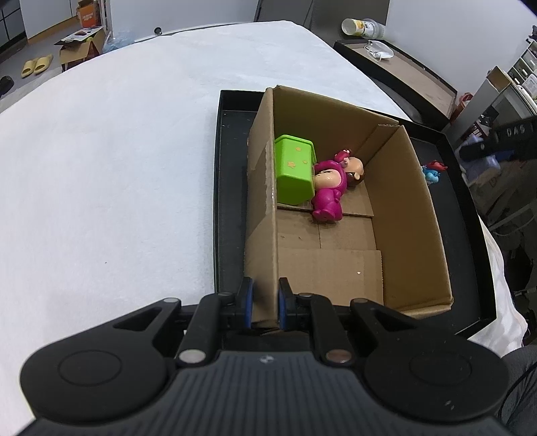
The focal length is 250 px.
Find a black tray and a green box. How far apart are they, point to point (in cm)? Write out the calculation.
Black tray: pixel (472, 311), depth ~ 27.7 cm
Green box: pixel (295, 158), depth ~ 22.7 cm
Gap across the image ~ 35.9 cm
Depth gap = 27.7 - 22.7 = 5.0 cm
Straight-line distance = sqrt(gap across the image**2 + depth gap**2) = sqrt(35.9**2 + 5.0**2) = 36.2 cm
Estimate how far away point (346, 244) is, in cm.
26.1
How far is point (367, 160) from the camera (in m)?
0.288
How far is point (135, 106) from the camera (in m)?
0.298
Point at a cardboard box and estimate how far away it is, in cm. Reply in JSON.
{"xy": [383, 253], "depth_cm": 25.5}
